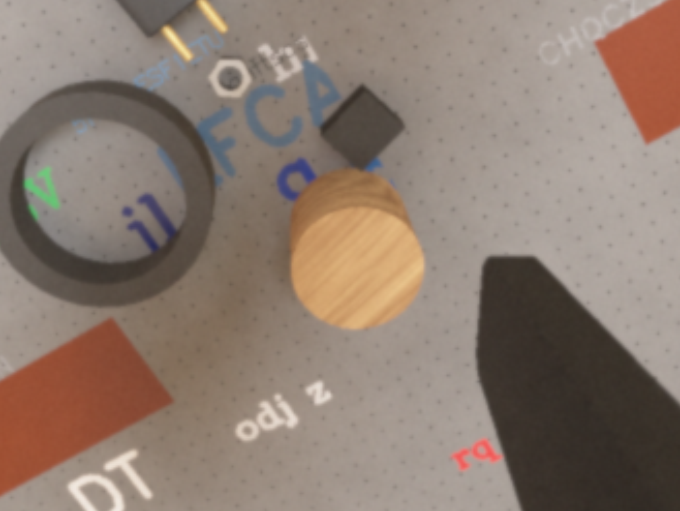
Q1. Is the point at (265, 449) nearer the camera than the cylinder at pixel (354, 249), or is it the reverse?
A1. the cylinder at pixel (354, 249)

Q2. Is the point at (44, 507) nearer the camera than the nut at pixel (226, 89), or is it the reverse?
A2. the nut at pixel (226, 89)

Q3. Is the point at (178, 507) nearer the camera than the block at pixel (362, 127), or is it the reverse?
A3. the block at pixel (362, 127)

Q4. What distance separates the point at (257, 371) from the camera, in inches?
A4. about 17.5 in

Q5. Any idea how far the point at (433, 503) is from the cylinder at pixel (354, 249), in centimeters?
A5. about 17.7 cm

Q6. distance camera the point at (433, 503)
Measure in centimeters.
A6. about 48.1 cm

